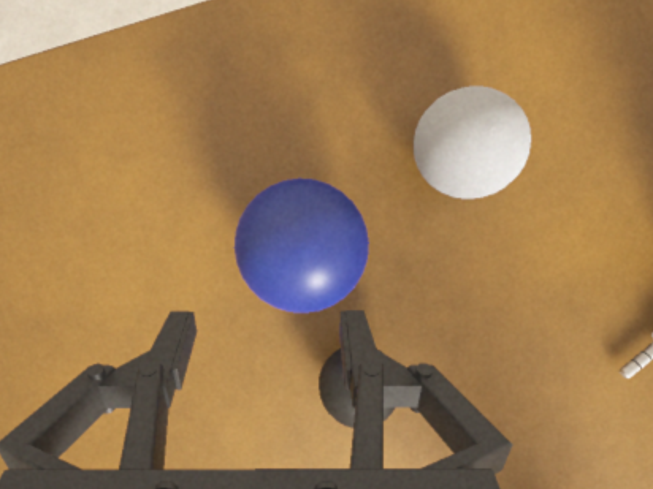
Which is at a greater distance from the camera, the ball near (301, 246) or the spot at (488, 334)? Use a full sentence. Comparing how far the ball near (301, 246) and the spot at (488, 334) are from the camera, the farther is the spot at (488, 334).
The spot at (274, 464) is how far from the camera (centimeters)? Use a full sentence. In this image, the depth of the spot at (274, 464) is roughly 26.2cm.
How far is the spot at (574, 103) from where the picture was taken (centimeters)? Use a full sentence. In this image, the depth of the spot at (574, 103) is roughly 27.4cm.
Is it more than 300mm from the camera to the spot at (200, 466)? No.
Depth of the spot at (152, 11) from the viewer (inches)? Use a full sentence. From the lens, the spot at (152, 11) is about 36.8in away.
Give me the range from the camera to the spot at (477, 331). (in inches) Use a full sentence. In camera coordinates, the spot at (477, 331) has a depth of 10.7in.
